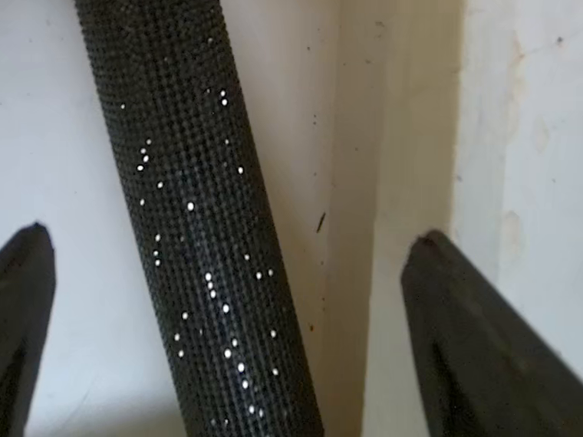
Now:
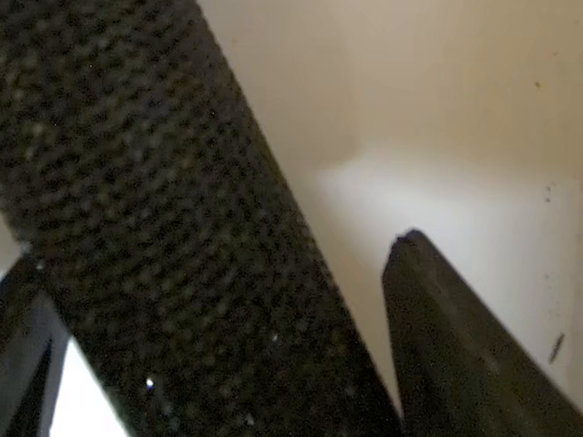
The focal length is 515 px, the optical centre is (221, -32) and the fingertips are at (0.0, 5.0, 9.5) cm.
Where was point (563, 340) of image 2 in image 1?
[324, 217]
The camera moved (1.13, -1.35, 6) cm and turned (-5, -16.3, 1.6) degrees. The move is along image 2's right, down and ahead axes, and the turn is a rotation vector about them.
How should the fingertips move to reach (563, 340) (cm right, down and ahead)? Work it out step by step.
Match in image 1: (324, 217)
Lens distortion: small
Without the rotation = (324, 217) rotated by (5, 16.3, -1.6) degrees = (490, 181)
Parallax in y = 181 - 340 = -159 px
Pixels from centre = 181 - (-32) = 213 px
Depth = (focal length · move down - pixels from centre · move ahead) / parallax = (515 · (-1.35) - 213 · 6) / (-159) = (-695.25 - 1278) / (-159) = -1973.25 / (-159) = 12.4 cm
Right of the camera ≈ 8.2 cm
Down from the camera ≈ 8.4 cm
From the fingertips = (right, down, depth) - fingertips = (8.2, 8.4, 12.4) - (0.0, 5.0, 9.5) = (8.2, 3.4, 2.9) cm
Would closing now pinch that exact spot? no
